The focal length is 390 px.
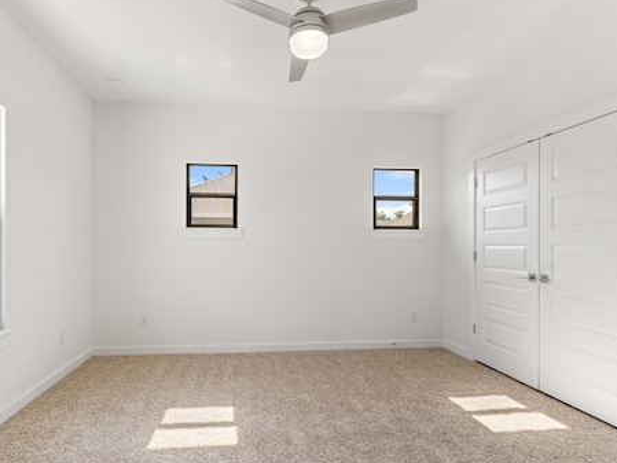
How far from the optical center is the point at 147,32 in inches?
114

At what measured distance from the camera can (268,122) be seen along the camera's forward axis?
460 cm

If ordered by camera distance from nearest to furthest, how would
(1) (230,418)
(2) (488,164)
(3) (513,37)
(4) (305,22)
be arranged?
(4) (305,22), (1) (230,418), (3) (513,37), (2) (488,164)

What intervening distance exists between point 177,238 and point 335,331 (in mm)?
2129

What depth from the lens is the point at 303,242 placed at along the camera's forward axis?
182 inches

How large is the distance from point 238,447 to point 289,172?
3.05 m

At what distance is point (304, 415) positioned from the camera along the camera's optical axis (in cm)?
280

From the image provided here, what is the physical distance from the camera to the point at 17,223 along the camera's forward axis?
2.72 meters

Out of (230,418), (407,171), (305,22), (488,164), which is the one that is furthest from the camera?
(407,171)

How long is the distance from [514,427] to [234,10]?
3.36 metres

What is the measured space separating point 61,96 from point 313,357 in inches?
141

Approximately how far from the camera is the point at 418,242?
4878 millimetres

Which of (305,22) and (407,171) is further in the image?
(407,171)

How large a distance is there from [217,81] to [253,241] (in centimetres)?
173

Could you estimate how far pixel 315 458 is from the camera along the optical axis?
2222mm

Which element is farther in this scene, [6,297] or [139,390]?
[139,390]

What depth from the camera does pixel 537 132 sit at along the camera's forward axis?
11.4 ft

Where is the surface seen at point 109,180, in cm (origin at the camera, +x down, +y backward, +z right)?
(-57, -424, -223)

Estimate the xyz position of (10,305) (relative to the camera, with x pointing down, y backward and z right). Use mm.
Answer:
(525, -2606, -2114)

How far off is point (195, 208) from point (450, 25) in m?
3.01

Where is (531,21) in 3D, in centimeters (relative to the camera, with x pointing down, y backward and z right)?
(-148, -298, 156)

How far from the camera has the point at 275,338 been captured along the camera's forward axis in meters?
4.52

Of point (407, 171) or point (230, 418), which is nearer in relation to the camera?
point (230, 418)
